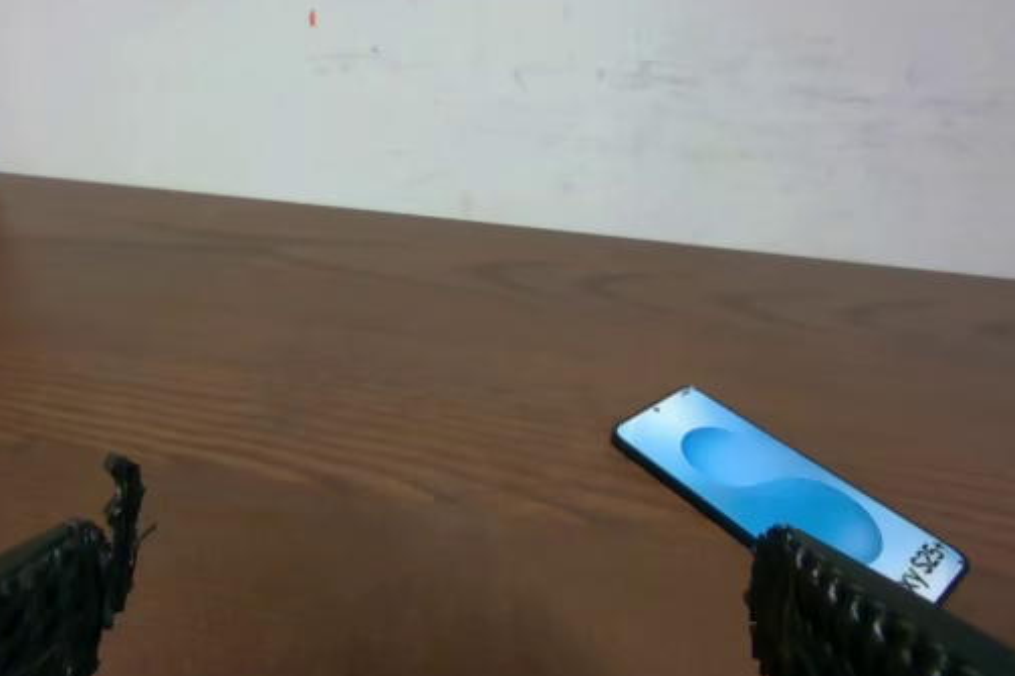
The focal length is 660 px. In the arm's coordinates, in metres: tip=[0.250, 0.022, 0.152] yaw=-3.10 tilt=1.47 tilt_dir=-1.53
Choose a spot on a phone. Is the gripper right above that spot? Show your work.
Phone: pixel (753, 485)
Spot straight below the gripper: below the image
Error right in the image ≈ 0.170 m
Error up in the image ≈ 0.178 m
Image right, in the arm's axes = (cos(yaw), sin(yaw)) = (cos(-3.10), sin(-3.10)) = (-0.999, -0.042)
Image up, in the arm's axes = (-sin(yaw), cos(yaw)) = (0.042, -0.999)
Move = error right × image right + error up × image up = 0.170 × (-0.999, -0.042) + 0.178 × (0.042, -0.999) = (-0.162, -0.185) m
Target = tip + move = (0.250, 0.022) + (-0.162, -0.185) = (0.088, -0.163) m
Length of the move = √((-0.162)² + (-0.185)²) = 0.246 m
Lined up (within 0.02 m)? 0.246 ≥ 0.02, so no
